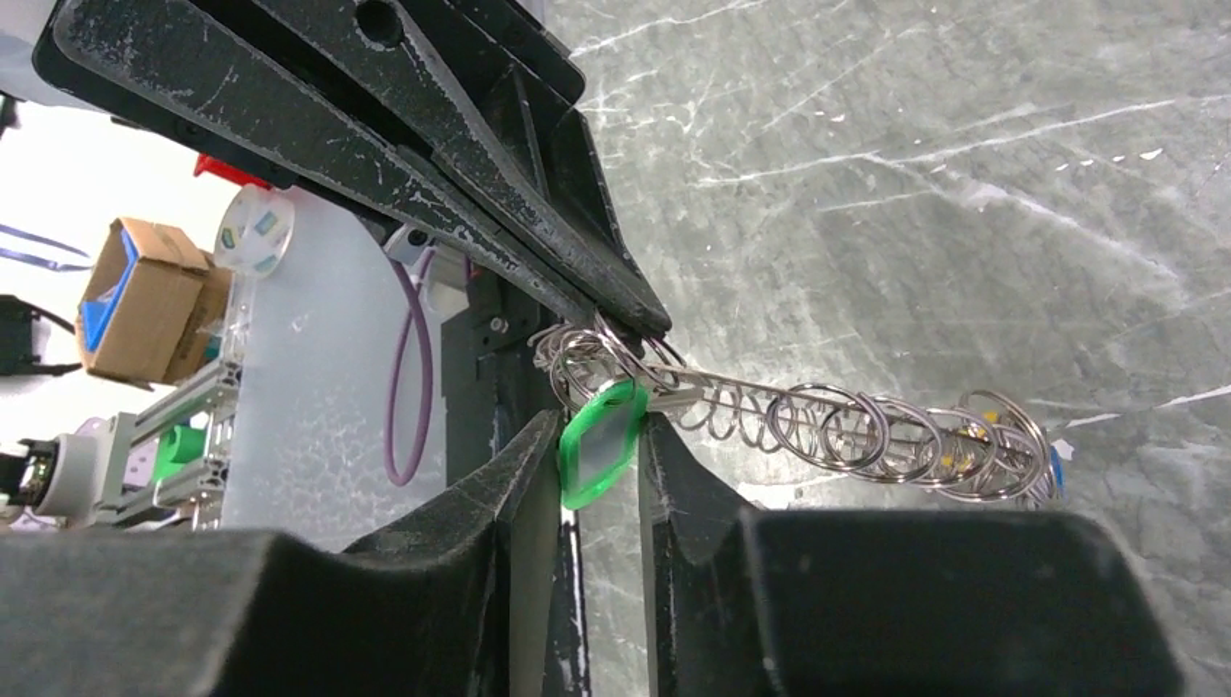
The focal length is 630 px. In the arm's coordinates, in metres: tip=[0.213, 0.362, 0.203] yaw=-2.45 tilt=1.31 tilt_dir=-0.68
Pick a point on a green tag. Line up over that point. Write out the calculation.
Green tag: pixel (604, 427)
Where the gripper would land: (860, 508)
Offset right in the image ≈ 0.010 m, ignoring height (the point only appears left of the landing spot because of the viewpoint)
Offset up in the image ≈ -0.004 m
Image right, in the arm's axes = (cos(yaw), sin(yaw)) = (cos(-2.45), sin(-2.45)) = (-0.770, -0.638)
Image up, in the arm's axes = (-sin(yaw), cos(yaw)) = (0.638, -0.770)
Move = offset right · image right + offset up · image up = 0.010 · (-0.770, -0.638) + (-0.004) · (0.638, -0.770) = (-0.010, -0.003) m
Goal = tip + move = (0.213, 0.362) + (-0.010, -0.003) = (0.203, 0.359) m
Distance to move = √((-0.010)² + (-0.003)²) = 0.010 m
Lined up already (within 0.02 m)? 0.010 < 0.02, so yes
